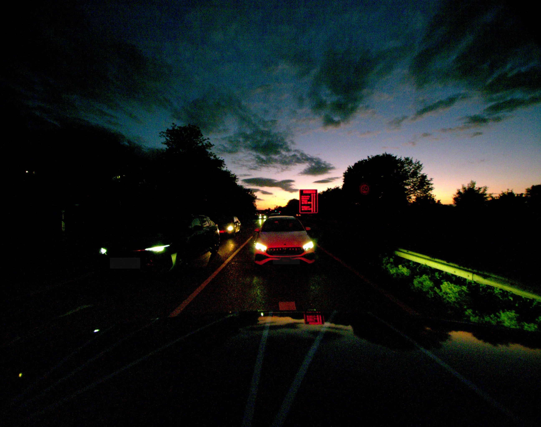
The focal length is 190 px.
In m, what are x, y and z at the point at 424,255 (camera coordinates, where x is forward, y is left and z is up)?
(4.37, -3.51, -0.91)

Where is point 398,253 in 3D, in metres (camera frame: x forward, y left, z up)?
(4.48, -2.99, -0.90)

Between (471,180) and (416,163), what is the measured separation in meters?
8.91

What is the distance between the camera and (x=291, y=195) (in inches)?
1038

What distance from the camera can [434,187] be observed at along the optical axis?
26855 millimetres

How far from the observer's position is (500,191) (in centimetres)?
4988

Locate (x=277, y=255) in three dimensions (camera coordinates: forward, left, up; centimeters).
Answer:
(509, -15, -107)

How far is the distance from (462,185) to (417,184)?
551 centimetres

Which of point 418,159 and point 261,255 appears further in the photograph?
point 418,159

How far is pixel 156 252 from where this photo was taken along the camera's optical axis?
4.31 metres

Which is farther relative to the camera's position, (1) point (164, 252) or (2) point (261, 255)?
(2) point (261, 255)

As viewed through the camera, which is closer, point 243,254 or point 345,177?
point 243,254

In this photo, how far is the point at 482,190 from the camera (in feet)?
91.4

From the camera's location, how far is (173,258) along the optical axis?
4.62m

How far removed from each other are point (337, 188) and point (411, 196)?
24722 mm

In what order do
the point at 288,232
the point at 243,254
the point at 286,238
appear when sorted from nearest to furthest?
the point at 286,238
the point at 288,232
the point at 243,254

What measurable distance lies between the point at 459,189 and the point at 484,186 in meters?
2.65

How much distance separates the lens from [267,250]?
5.05 metres

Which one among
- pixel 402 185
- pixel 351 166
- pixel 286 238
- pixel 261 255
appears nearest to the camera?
pixel 261 255

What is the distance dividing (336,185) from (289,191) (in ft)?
116

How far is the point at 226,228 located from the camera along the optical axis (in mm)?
13149

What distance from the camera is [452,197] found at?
100ft

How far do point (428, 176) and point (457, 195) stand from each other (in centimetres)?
685
